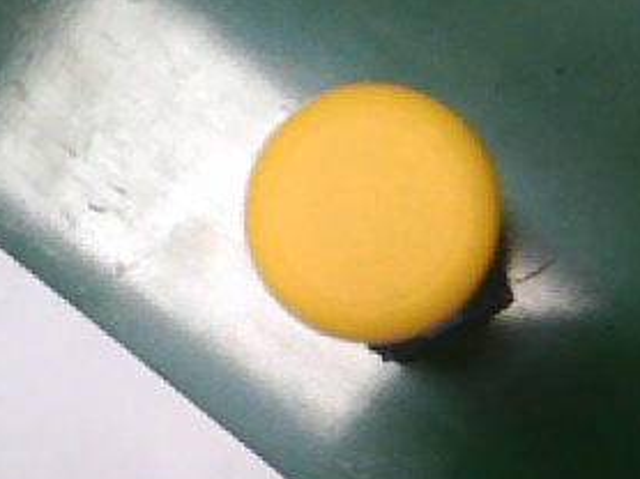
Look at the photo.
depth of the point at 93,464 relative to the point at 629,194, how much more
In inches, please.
roughly 3.0 in
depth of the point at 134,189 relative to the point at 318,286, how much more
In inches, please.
roughly 3.2 in
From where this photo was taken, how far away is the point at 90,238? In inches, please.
roughly 9.4 in
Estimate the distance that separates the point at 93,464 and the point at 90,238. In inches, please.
roughly 3.5 in
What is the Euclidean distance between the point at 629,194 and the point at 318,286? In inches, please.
roughly 3.6 in
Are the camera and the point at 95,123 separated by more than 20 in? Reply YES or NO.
NO
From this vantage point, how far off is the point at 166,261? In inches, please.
roughly 9.3 in
